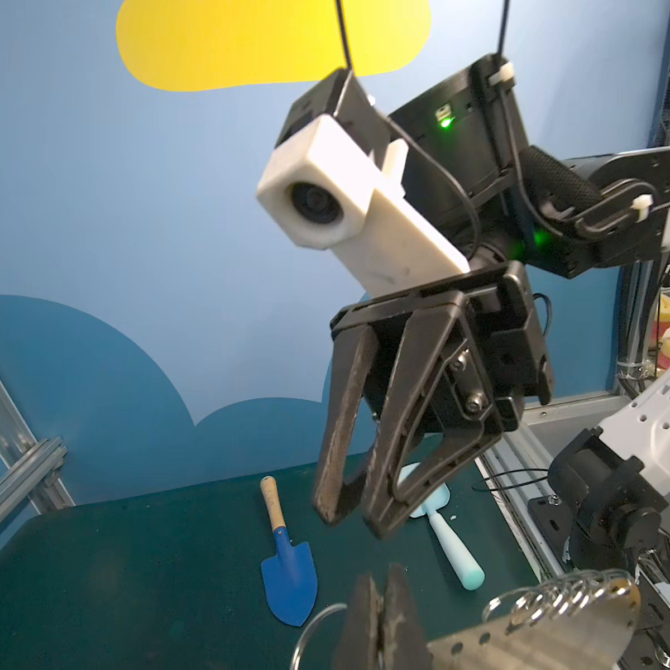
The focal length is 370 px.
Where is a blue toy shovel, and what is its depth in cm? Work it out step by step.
Location: (288, 570)
Opposite edges: (271, 477), (298, 626)
Size in the image = sqrt((298 - 271)^2 + (626 - 477)^2) = 151 px
Real size ≈ 19.6 cm
Depth = focal length * real size / size in the image = 370 * 19.6 / 151 = 48.0 cm
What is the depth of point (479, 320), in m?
0.16
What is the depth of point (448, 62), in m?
0.47
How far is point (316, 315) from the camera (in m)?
0.57
